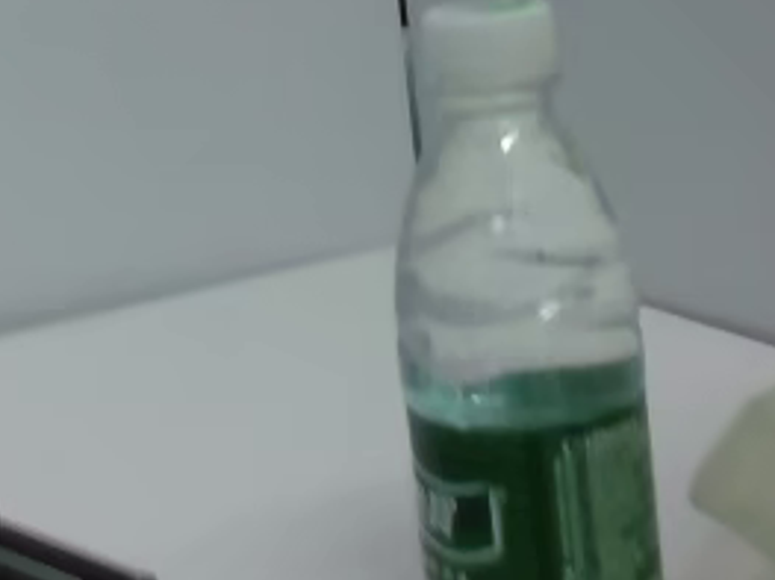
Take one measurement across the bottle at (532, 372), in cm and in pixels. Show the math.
Physical span ≈ 5.8 cm
Endpoints: (400, 385), (644, 362)
Span in the image = √((644 - 400)² + (385 - 362)²) = 245 px
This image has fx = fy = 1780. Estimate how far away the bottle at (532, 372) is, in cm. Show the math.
Depth = focal length · physical span / span in the image = 1780 · 5.8 / 245 = 42.1 cm
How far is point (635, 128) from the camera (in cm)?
77.2
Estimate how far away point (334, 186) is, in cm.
92.7
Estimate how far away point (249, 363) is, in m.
0.767
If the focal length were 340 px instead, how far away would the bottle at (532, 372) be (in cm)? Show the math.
Depth = focal length · physical span / span in the image = 340 · 5.8 / 245 = 8.0 cm
